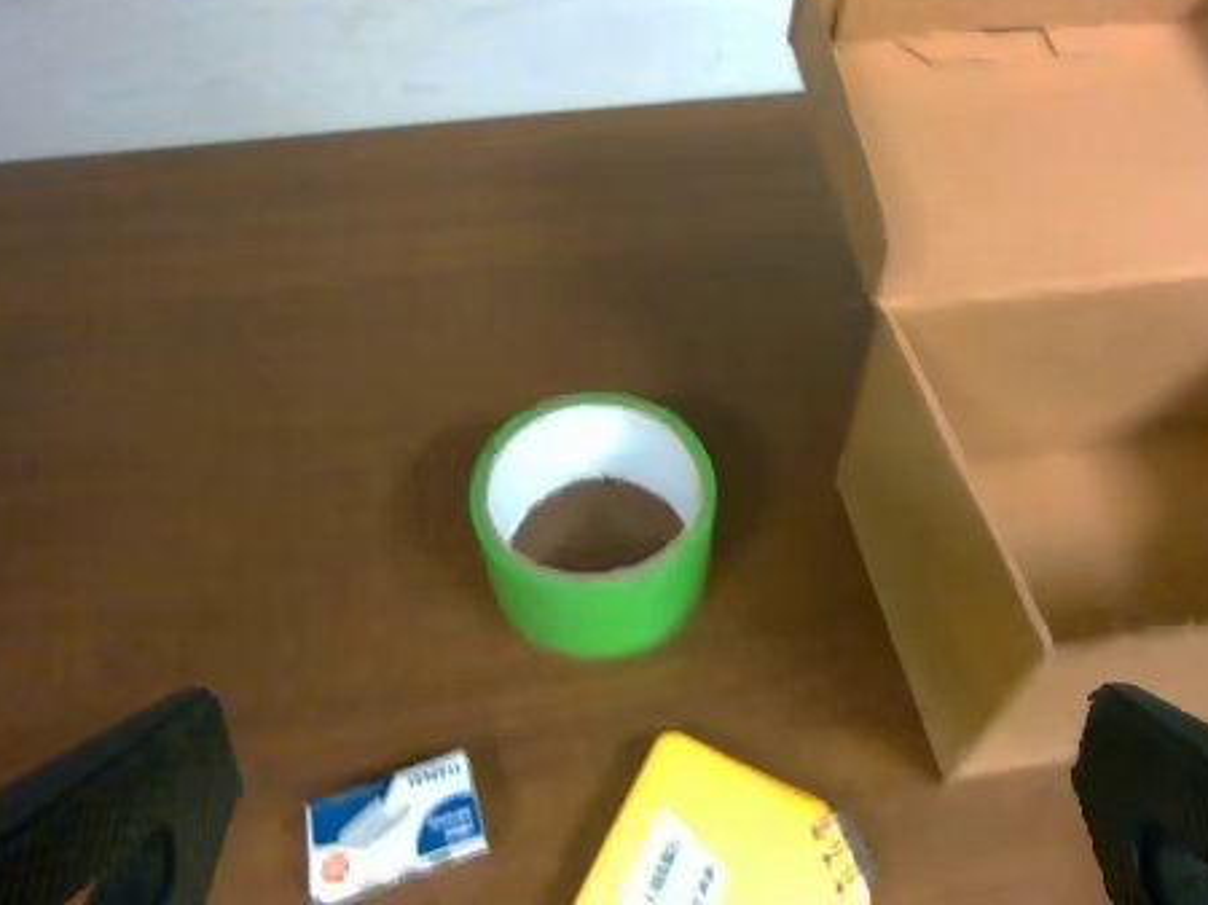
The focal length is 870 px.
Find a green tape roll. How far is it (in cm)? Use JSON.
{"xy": [591, 436], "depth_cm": 35.5}
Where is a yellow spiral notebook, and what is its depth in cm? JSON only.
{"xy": [723, 839], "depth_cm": 27.3}
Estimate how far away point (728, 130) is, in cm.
55.5
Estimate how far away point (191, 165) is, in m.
0.528
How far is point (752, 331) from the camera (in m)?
0.440
